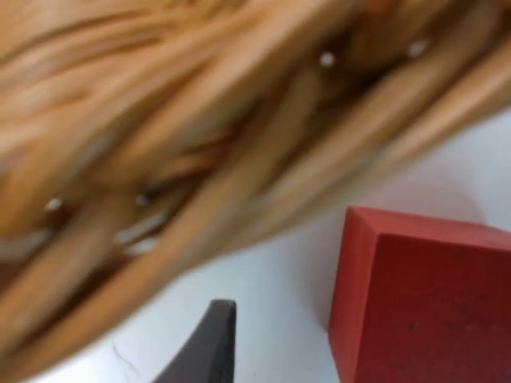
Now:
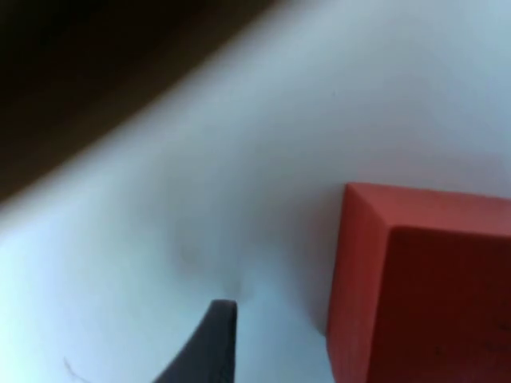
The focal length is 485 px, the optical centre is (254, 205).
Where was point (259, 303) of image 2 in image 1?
[274, 302]
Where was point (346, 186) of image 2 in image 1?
[348, 209]
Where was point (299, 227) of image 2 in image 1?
[309, 239]
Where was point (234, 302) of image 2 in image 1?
on the gripper
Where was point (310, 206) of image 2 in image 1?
[319, 223]
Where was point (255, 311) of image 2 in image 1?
[270, 308]
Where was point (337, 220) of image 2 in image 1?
[340, 235]
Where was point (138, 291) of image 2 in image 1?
[176, 287]
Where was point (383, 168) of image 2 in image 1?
[378, 195]
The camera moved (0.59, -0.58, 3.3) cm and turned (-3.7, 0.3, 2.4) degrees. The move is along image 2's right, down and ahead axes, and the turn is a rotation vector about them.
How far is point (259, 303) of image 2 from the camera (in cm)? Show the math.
In image 1: (274, 302)
Lens distortion: small
Without the rotation = (274, 302) rotated by (3.7, -0.3, -2.4) degrees = (275, 269)
Shift in y = 269 - 303 = -34 px
Pixels from centre = 269 - 205 = 64 px
Depth = (focal length * move down - pixels from centre * move ahead) / shift = (485 * (-0.58) - 64 * 3.3) / (-34) = (-281.3 - 211.2) / (-34) = -492.5 / (-34) = 14.5 cm
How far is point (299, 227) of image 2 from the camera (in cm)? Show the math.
In image 1: (309, 239)
Lens distortion: small
Without the rotation = (309, 239) rotated by (3.7, -0.3, -2.4) degrees = (307, 205)
Shift in y = 205 - 227 = -22 px
Pixels from centre = 205 - 205 = 0 px
Depth = (focal length * move down - pixels from centre * move ahead) / shift = (485 * (-0.58) - 0 * 3.3) / (-22) = (-281.3 - 0) / (-22) = -281.3 / (-22) = 12.8 cm
